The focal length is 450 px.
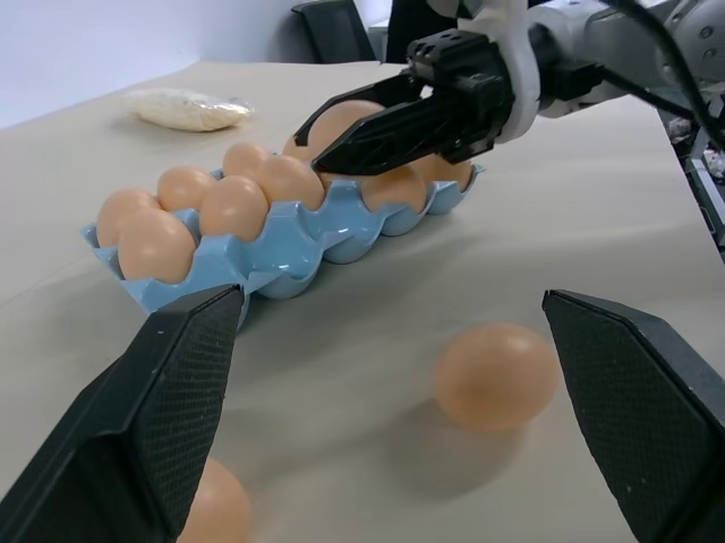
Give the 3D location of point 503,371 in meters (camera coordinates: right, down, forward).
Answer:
(0.050, 0.035, 0.155)

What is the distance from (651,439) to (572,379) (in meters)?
0.025

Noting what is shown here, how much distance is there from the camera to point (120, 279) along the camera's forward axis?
0.739ft

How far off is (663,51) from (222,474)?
0.269 meters

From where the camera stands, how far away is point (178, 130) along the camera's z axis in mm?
541

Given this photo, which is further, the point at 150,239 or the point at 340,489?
the point at 150,239

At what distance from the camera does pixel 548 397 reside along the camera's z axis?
0.161 meters

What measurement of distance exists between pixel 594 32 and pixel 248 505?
0.869ft

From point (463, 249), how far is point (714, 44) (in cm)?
16.1

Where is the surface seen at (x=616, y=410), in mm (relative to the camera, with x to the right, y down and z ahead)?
(43, 23, 74)

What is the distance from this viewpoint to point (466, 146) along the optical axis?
23.6 centimetres

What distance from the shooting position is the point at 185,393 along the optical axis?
2.78 inches

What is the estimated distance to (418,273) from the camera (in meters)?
0.262

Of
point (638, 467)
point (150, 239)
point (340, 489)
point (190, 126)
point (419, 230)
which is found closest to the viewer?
point (638, 467)

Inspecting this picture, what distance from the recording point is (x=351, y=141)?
227 mm

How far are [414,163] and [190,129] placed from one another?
1.132ft

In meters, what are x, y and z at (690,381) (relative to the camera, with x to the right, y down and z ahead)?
(0.047, 0.015, 0.062)

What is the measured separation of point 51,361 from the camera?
0.728ft

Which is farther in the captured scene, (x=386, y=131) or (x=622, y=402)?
(x=386, y=131)

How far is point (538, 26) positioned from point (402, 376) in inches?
7.48

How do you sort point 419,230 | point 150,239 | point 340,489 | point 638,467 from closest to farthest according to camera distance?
point 638,467 < point 340,489 < point 150,239 < point 419,230

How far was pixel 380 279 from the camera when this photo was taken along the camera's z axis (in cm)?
25.9

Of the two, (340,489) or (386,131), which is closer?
(340,489)
